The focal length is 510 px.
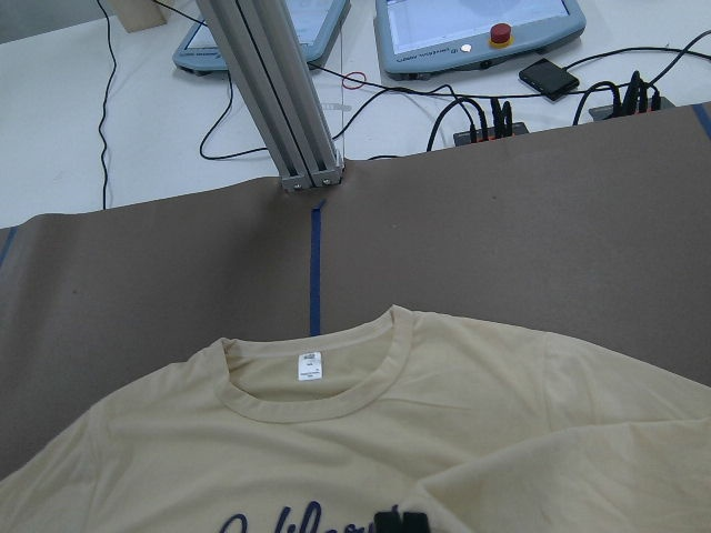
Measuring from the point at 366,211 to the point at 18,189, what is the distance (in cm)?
67.3

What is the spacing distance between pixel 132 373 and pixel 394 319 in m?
0.26

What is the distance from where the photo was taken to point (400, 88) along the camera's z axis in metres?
0.79

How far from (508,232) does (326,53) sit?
0.55m

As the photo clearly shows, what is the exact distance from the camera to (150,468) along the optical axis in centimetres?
43.5

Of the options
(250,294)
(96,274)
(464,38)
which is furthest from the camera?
(464,38)

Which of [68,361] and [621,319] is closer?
[621,319]

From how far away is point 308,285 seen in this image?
1.650ft

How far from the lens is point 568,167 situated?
0.51 m

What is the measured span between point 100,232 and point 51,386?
7.49 inches

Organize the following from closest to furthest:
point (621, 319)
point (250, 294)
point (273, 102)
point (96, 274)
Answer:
1. point (621, 319)
2. point (273, 102)
3. point (250, 294)
4. point (96, 274)

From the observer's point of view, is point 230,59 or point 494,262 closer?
point 230,59

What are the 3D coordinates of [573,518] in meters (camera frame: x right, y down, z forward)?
(0.148, 0.173, 0.349)

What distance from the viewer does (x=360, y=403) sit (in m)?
0.43

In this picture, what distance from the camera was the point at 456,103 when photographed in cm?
69.5

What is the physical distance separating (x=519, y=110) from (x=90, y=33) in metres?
0.94

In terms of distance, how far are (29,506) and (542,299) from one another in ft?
1.56

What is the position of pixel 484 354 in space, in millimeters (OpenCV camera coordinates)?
(106, 75, 426)

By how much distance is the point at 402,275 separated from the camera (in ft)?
1.59

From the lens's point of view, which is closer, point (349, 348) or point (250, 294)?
point (349, 348)

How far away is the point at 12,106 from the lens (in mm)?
1021

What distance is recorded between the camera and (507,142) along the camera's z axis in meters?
0.55

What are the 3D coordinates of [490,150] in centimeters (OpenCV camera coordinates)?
(14.2, -12.2, 54.7)
